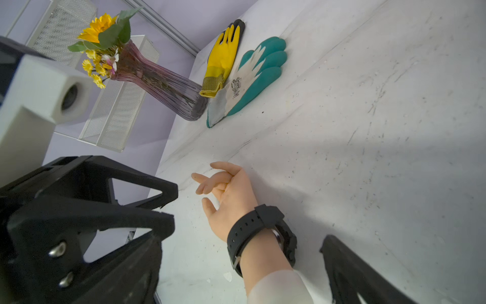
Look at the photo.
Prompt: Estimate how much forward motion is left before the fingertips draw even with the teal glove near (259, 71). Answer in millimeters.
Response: 278mm

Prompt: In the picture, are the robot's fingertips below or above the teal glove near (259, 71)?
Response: Below

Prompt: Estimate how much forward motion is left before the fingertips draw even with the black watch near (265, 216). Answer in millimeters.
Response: 61mm

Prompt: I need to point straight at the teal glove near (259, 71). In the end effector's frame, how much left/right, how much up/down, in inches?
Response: 1.3in to the right, 2.6in up

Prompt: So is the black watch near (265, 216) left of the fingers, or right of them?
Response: Right

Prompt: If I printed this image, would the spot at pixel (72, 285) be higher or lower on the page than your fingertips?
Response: Lower

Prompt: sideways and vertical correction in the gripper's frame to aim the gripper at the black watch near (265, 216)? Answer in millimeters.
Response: 25mm to the right, 45mm down

